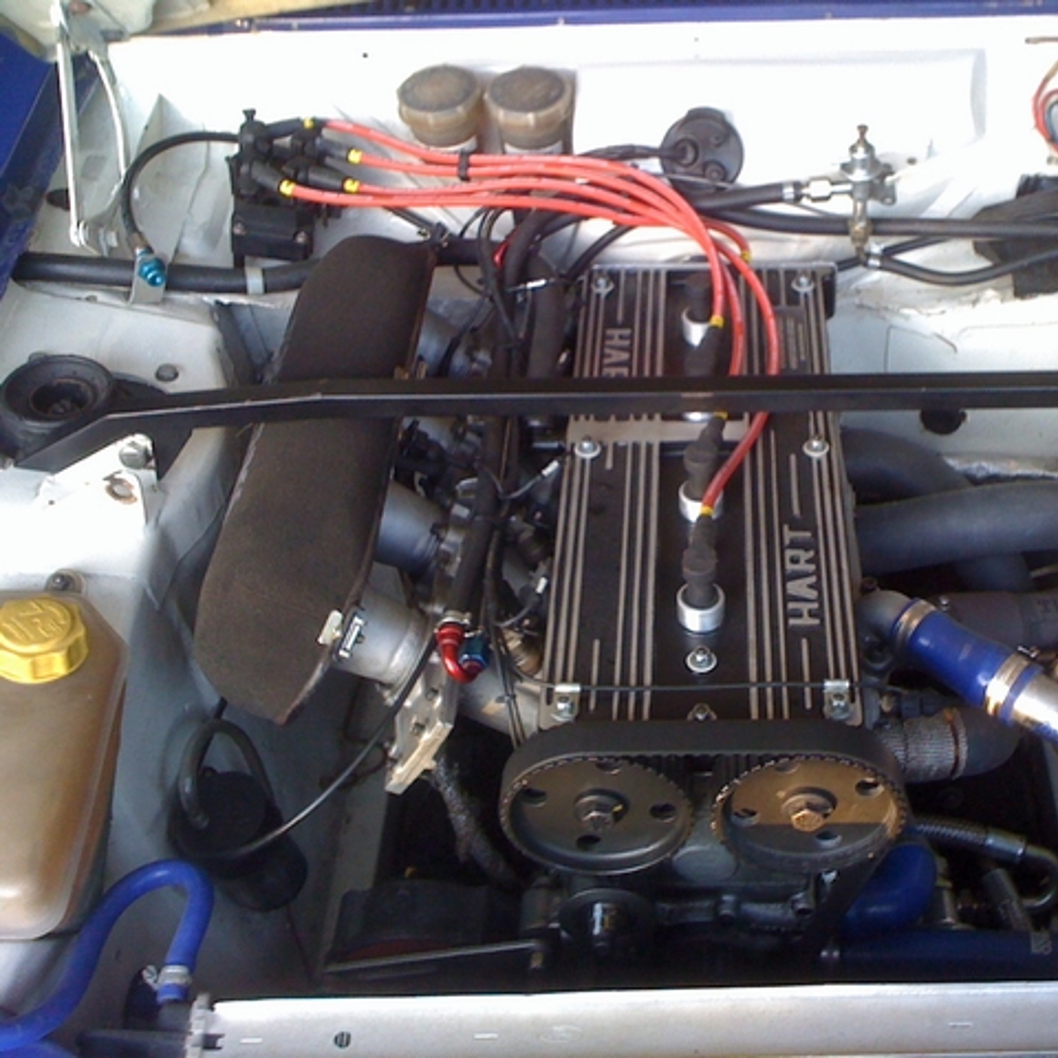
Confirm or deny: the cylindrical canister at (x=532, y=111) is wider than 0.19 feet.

yes

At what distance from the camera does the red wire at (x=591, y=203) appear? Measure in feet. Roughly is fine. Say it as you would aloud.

five feet

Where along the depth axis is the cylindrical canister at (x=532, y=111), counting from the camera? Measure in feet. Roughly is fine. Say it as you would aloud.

five feet

